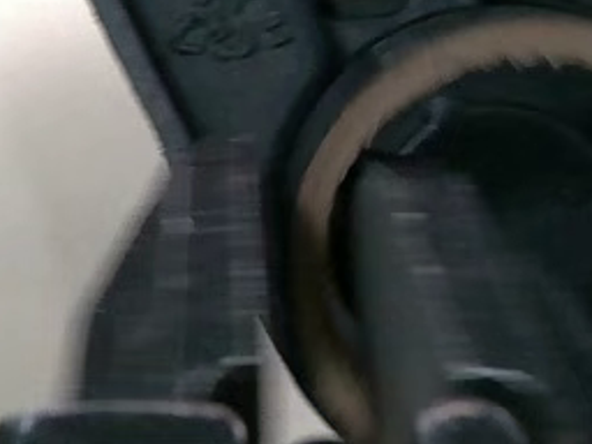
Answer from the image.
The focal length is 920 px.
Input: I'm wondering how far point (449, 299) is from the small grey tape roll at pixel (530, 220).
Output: Approximately 4.5 centimeters
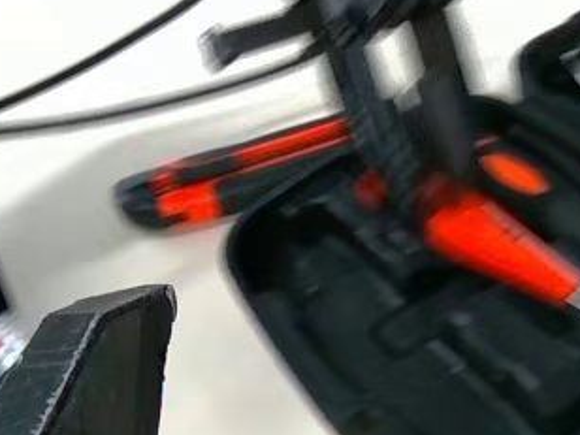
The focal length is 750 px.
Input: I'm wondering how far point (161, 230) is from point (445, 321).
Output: Approximately 14.1 centimeters
